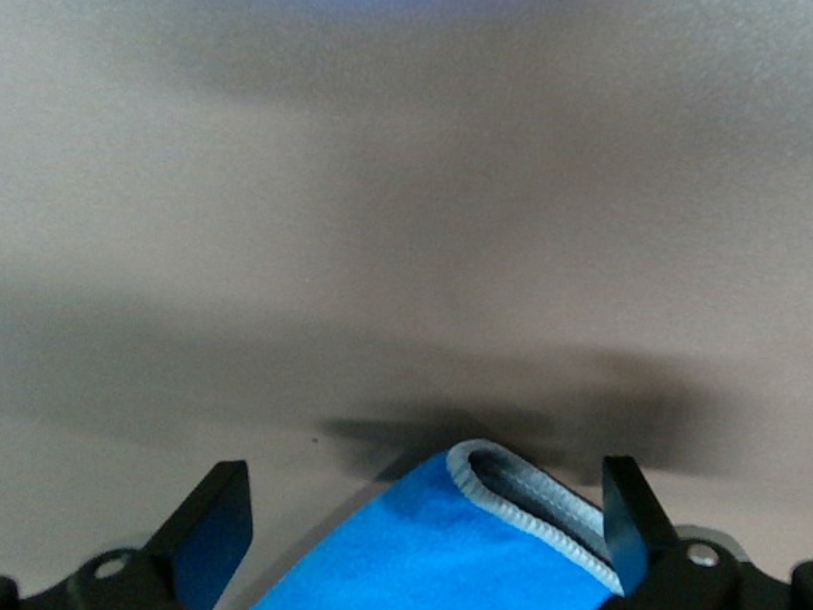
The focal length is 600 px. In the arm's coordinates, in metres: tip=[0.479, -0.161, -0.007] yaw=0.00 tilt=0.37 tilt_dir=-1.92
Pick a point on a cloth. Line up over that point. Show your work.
Cloth: at (434, 558)
Where the gripper would land: (428, 466)
Gap right in the image ≈ 0.003 m
Gap up in the image ≈ -0.018 m
Image right, in the arm's axes = (cos(yaw), sin(yaw)) = (cos(0.00), sin(0.00)) = (1.000, 0.000)
Image up, in the arm's axes = (-sin(yaw), cos(yaw)) = (0.000, 1.000)
Move = gap right * image right + gap up * image up = 0.003 * (1.000, 0.000) + (-0.018) * (0.000, 1.000) = (0.003, -0.018) m
Target = tip + move = (0.479, -0.161) + (0.003, -0.018) = (0.482, -0.179) m
Length of the move = sqrt(0.003^2 + (-0.018)^2) = 0.018 m
Lined up to begin with (within 0.02 m)? 0.018 < 0.02, so yes
